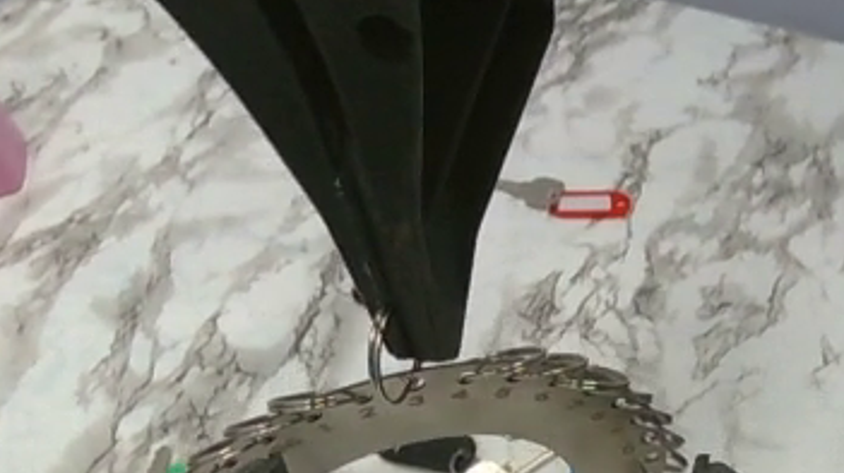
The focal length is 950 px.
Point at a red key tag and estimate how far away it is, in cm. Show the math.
Position in the image: (578, 202)
Opposite edges: (551, 205), (631, 205)
Size in pixels = 631 − 551 = 80 px
True size ≈ 4.6 cm
Depth = focal length × true size ÷ size in pixels = 950 × 4.6 ÷ 80 = 54.6 cm
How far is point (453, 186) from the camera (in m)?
0.191
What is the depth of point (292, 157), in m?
0.166
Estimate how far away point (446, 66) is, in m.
0.178
